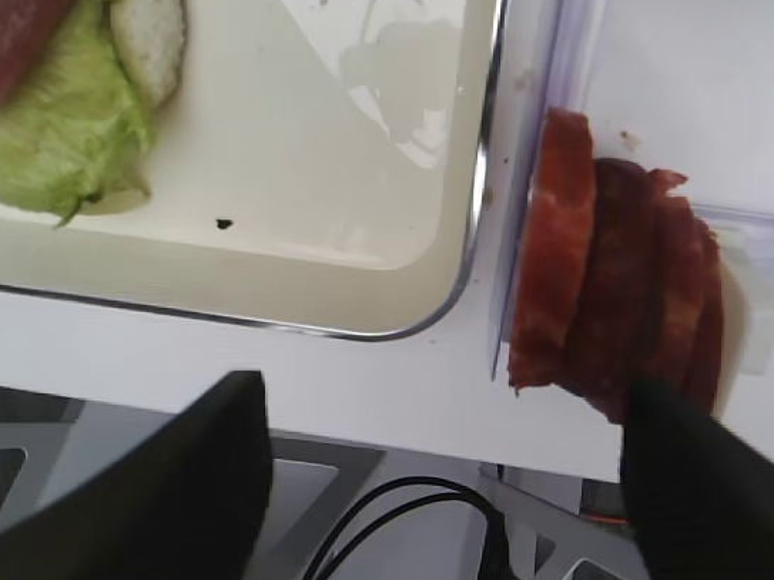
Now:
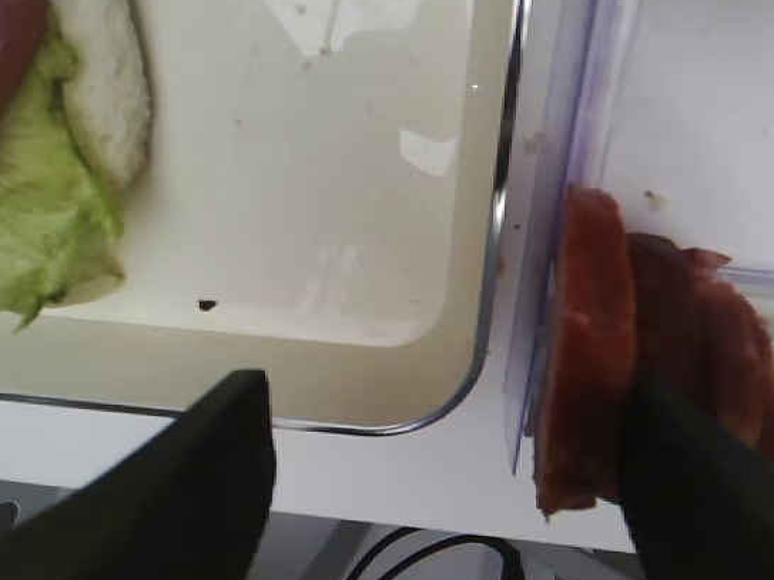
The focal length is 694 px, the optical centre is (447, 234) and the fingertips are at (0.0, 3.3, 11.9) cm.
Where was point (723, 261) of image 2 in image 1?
[680, 180]
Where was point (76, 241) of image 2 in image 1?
[113, 147]
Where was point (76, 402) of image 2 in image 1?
[98, 299]
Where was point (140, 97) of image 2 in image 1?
[176, 24]
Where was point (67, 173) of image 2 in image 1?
[110, 85]
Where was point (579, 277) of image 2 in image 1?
[550, 166]
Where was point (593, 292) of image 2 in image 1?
[561, 180]
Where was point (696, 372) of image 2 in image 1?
[648, 263]
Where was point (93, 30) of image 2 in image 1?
out of view
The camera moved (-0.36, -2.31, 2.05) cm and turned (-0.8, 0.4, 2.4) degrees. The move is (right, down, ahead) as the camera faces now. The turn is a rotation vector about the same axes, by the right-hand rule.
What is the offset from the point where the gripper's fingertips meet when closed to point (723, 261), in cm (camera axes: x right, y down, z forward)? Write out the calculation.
Match in image 1: (680, 180)
Lens distortion: small
With the camera's turn undone = (680, 180) rotated by (0.8, -0.4, -2.4) degrees = (672, 161)
Disparity in y = 161 − 261 = -100 px
Pixels from centre = 161 − 234 = -73 px
Depth = (focal length × move down − pixels from centre × move ahead) ÷ disparity = (694 × (-2.31) − (-73) × 2.05) ÷ (-100) = (-1603.14 − (-149.65)) ÷ (-100) = -1453.49 ÷ (-100) = 14.5 cm
Right of the camera = (x − centre x) × depth ÷ focal length = (723 − 447) × 14.5 ÷ 694 = 5.8 cm
Down from the camera = (y − centre y) × depth ÷ focal length = (261 − 234) × 14.5 ÷ 694 = 0.6 cm
From the fingertips = (right, down, depth) − fingertips = (5.8, 0.6, 14.5) − (0.0, 3.3, 11.9) = (5.8, -2.7, 2.6) cm
Would closing now pinch that exact spot? no
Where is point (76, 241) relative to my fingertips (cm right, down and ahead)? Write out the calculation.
Match in image 1: (113, 147)
Lens distortion: small
With the camera's turn undone = (113, 147) rotated by (0.8, -0.4, -2.4) degrees = (103, 151)
Disparity in y = 151 − 241 = -90 px
Pixels from centre = 151 − 234 = -83 px
Depth = (focal length × move down − pixels from centre × move ahead) ÷ disparity = (694 × (-2.31) − (-83) × 2.05) ÷ (-90) = (-1603.14 − (-170.15)) ÷ (-90) = -1432.99 ÷ (-90) = 15.9 cm
Right of the camera = (x − centre x) × depth ÷ focal length = (76 − 447) × 15.9 ÷ 694 = -8.5 cm
Down from the camera = (y − centre y) × depth ÷ focal length = (241 − 234) × 15.9 ÷ 694 = 0.2 cm
From the fingertips = (right, down, depth) − fingertips = (-8.5, 0.2, 15.9) − (0.0, 3.3, 11.9) = (-8.5, -3.1, 4.0) cm
Would closing now pinch that exact spot? no
